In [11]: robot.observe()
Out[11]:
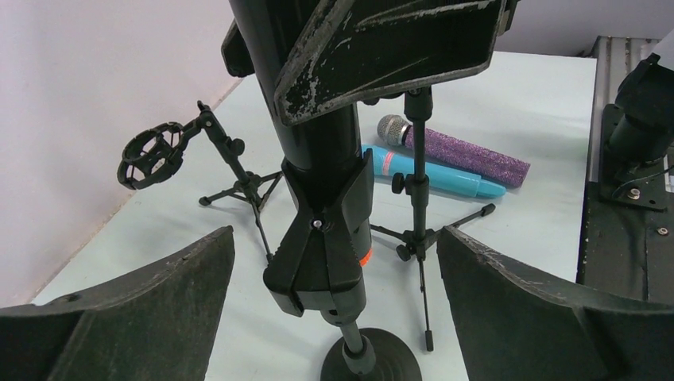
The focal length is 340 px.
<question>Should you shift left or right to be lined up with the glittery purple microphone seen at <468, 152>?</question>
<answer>right</answer>
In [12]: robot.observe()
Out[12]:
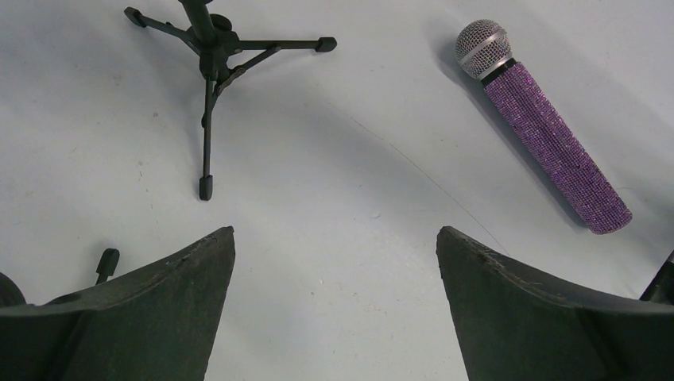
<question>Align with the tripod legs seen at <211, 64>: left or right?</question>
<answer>left</answer>
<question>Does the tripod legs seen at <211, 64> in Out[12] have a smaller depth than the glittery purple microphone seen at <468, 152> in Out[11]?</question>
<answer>yes</answer>
